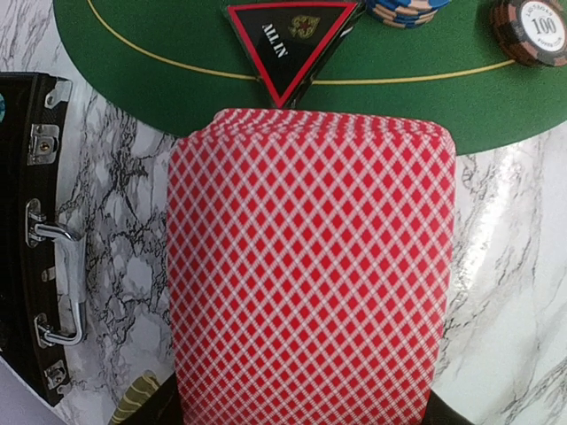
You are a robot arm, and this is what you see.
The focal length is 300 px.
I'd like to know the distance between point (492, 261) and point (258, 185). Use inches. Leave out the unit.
5.0
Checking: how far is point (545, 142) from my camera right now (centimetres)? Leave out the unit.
10.7
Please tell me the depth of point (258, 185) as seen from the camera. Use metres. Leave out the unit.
0.061
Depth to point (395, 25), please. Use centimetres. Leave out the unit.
11.1
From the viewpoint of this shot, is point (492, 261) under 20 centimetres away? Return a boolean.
True
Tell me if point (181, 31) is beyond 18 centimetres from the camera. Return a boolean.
False
